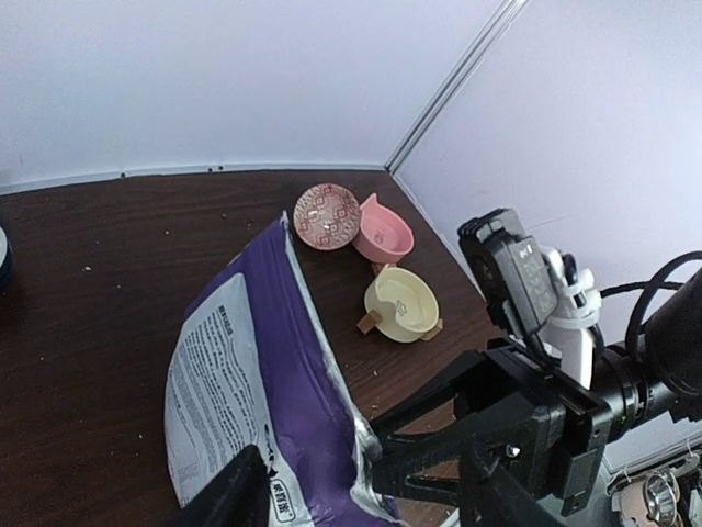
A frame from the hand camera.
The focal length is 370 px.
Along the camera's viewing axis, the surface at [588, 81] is 23.7 inches out.
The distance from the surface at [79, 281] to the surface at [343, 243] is 16.7 inches.
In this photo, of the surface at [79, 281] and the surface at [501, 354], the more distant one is the surface at [79, 281].
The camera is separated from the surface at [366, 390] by 20.6 inches.
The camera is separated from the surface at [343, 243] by 25.0 inches.
